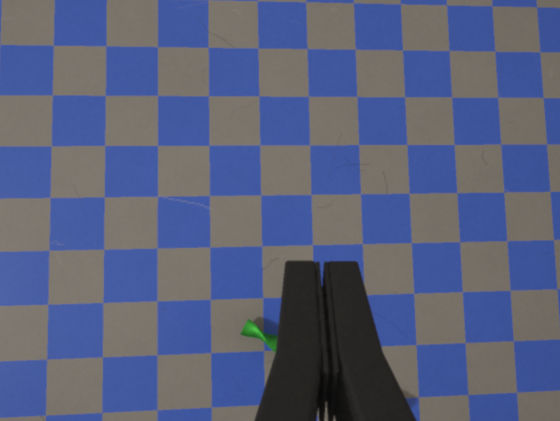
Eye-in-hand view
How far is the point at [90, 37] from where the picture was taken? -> I'd say 264 millimetres.
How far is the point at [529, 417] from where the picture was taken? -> I'd say 261 millimetres.
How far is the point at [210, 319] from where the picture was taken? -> I'd say 254 millimetres.
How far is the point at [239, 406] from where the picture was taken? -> I'd say 251 millimetres.
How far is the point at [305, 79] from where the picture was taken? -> I'd say 270 millimetres.
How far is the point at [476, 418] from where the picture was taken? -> I'd say 259 millimetres.
